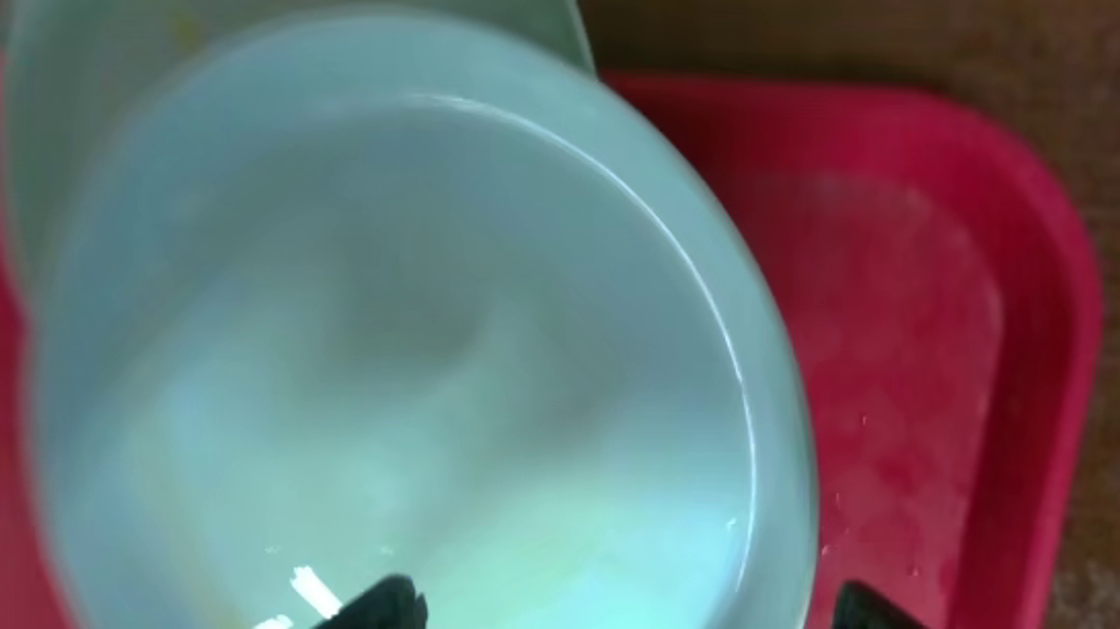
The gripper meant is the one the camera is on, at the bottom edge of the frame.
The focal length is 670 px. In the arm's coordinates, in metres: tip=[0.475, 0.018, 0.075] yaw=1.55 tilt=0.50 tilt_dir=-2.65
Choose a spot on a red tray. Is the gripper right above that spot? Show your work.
Red tray: pixel (903, 214)
Spot straight below the gripper: (705, 500)
Offset right in the picture ≈ 0.048 m
Offset up in the picture ≈ 0.073 m
Picture right, in the arm's axes = (cos(yaw), sin(yaw)) = (cos(1.55), sin(1.55)) = (0.021, 1.000)
Picture up, in the arm's axes = (-sin(yaw), cos(yaw)) = (-1.000, 0.021)
Move = offset right * picture right + offset up * picture up = 0.048 * (0.021, 1.000) + 0.073 * (-1.000, 0.021) = (-0.072, 0.050) m
Goal = tip + move = (0.475, 0.018) + (-0.072, 0.050) = (0.403, 0.068) m
Length of the move = sqrt((-0.072)^2 + 0.050^2) = 0.088 m
Lined up (within 0.02 m)? 0.088 >= 0.02, so no
